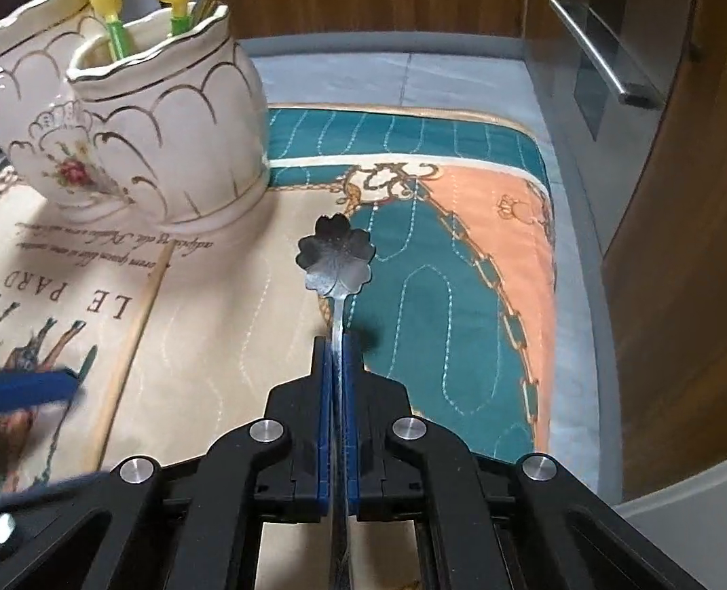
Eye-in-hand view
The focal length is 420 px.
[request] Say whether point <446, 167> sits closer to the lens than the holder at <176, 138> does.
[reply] no
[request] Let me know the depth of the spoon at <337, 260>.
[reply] approx. 13.9 cm
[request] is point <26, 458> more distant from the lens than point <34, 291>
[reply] no
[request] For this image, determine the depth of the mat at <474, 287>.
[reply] approx. 16.5 cm
